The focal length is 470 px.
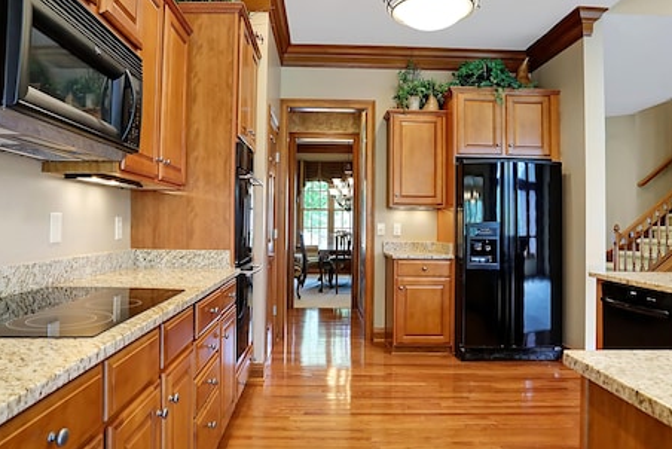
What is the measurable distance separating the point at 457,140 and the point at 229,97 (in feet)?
7.21

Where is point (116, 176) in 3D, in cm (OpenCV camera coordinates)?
(-88, -19, 184)

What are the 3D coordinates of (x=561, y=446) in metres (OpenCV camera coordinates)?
(1.17, 1.15, 2.49)

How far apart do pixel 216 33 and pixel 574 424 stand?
10.1 feet

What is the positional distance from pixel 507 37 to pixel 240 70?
2734 mm

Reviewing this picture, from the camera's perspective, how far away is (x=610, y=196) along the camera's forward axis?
7428mm

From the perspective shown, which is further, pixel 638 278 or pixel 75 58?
pixel 638 278

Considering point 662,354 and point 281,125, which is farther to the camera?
point 281,125

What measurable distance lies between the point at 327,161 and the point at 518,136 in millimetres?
6360

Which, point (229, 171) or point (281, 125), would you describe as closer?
point (229, 171)

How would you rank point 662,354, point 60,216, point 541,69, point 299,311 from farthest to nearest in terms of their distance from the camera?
point 299,311 → point 541,69 → point 60,216 → point 662,354

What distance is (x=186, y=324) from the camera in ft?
5.54

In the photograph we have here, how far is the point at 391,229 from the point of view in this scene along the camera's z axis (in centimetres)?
465

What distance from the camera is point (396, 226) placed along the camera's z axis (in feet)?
15.2

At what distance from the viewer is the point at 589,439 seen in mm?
1096

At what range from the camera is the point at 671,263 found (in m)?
5.35

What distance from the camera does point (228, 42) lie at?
2.70m

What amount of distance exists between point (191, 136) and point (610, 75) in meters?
5.04

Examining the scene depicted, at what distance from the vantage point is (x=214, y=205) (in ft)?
8.80

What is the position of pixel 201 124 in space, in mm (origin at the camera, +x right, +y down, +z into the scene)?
(-790, -589, 2683)

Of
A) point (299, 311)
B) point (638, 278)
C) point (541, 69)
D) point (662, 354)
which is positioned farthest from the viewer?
point (299, 311)

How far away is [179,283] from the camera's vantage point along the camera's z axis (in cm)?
205

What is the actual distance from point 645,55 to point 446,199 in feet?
8.64
